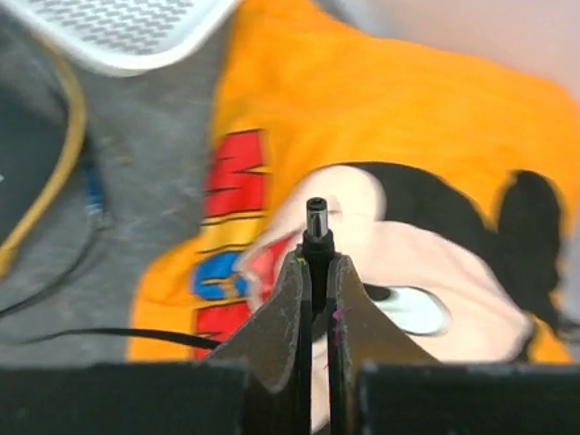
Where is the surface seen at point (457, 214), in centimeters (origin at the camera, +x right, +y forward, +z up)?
(14.2, 42.7, 0.2)

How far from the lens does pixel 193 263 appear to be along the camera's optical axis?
47.6cm

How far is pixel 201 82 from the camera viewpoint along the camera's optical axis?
53.4cm

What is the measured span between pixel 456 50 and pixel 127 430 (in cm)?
62.5

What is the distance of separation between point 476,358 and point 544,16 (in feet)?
1.124

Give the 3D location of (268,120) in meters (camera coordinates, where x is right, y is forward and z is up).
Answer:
(-0.019, 0.474, 0.089)

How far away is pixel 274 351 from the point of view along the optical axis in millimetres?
82

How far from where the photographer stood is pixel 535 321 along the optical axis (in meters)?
0.416

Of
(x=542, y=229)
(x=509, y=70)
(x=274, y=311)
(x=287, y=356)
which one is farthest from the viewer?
(x=509, y=70)

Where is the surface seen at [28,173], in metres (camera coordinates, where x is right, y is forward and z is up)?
(-0.208, 0.427, 0.035)

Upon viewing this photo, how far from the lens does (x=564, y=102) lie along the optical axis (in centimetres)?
51.0

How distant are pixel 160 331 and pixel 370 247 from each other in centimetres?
20.2

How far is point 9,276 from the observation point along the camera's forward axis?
0.440 meters

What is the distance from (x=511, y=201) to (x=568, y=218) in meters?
0.095

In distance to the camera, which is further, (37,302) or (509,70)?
(509,70)

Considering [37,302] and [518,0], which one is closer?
[37,302]

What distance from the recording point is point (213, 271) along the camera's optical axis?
482 millimetres

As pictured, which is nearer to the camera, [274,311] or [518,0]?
[274,311]

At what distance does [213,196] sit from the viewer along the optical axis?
469mm

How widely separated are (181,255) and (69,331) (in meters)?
0.110

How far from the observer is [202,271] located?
1.567ft

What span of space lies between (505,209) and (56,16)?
0.443m

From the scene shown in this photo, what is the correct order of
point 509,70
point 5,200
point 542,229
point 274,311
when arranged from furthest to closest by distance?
point 509,70 → point 542,229 → point 5,200 → point 274,311
